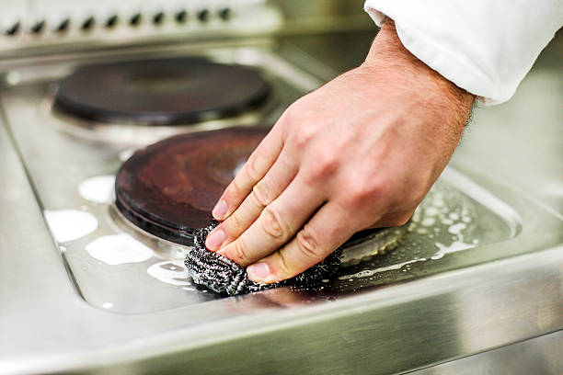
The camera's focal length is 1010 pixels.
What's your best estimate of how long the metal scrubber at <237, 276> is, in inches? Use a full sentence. From one end to the other, the metal scrubber at <237, 276> is roughly 3.3 inches.
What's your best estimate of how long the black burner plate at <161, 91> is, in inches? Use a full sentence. From one end to the other, the black burner plate at <161, 91> is roughly 7.1 inches.
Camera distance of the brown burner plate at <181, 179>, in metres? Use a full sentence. The distance from the camera to the brown burner plate at <181, 179> is 0.668 metres.
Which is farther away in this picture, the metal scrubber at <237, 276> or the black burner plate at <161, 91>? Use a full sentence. Of the metal scrubber at <237, 276> and the black burner plate at <161, 91>, the one with the larger depth is the black burner plate.
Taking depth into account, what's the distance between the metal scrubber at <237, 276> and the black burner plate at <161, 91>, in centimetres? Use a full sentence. The black burner plate at <161, 91> lies at a distance from the metal scrubber at <237, 276> of about 34.0 centimetres.
